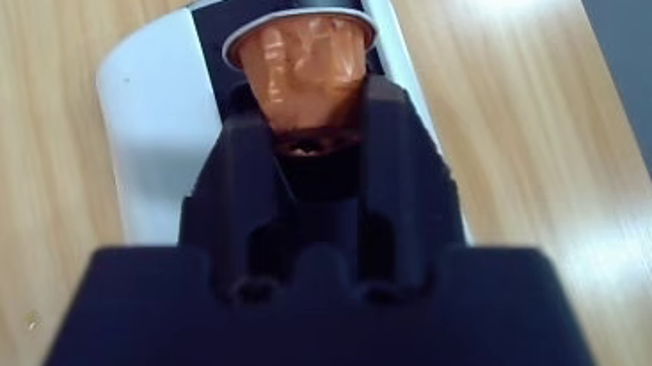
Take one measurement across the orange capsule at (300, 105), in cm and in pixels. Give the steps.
True span ≈ 3.0 cm
Endpoints: (300, 15), (300, 157)
Span in the image = 157 - 15 = 142 px
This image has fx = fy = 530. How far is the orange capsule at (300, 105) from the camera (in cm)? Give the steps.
Distance = focal length * true span / span in the image = 530 * 3.0 / 142 = 11.2 cm
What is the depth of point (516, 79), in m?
0.433
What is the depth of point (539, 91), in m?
0.437
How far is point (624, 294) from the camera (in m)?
0.417
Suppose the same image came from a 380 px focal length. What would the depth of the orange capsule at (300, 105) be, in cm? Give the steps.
Distance = focal length * true span / span in the image = 380 * 3.0 / 142 = 8.0 cm
